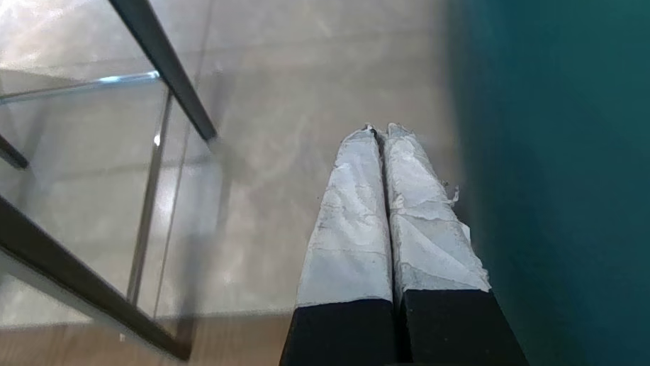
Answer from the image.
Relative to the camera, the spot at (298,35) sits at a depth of 106.8 centimetres.
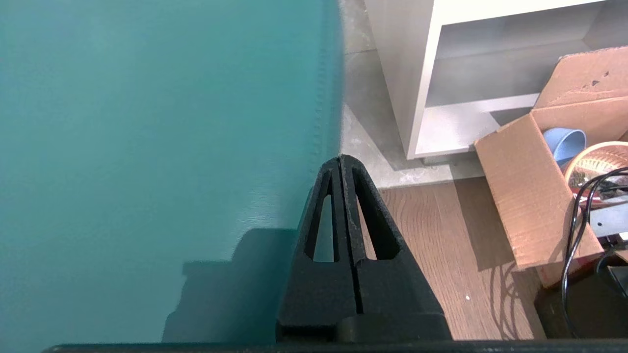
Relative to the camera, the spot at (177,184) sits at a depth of 20.0 centimetres.
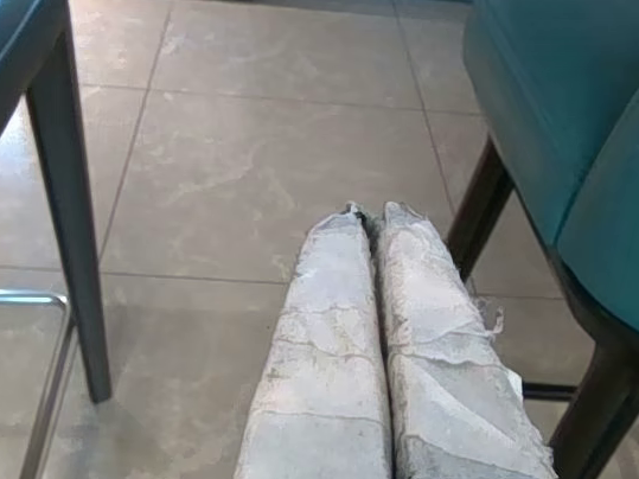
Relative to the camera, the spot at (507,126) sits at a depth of 53.5 centimetres.
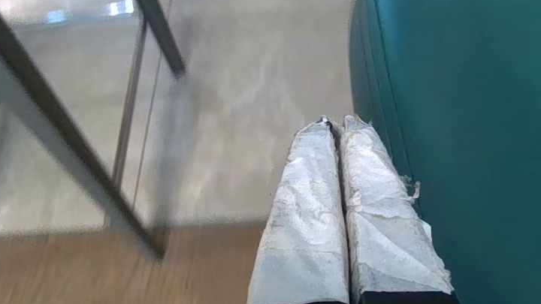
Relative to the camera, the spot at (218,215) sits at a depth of 85.7 centimetres.
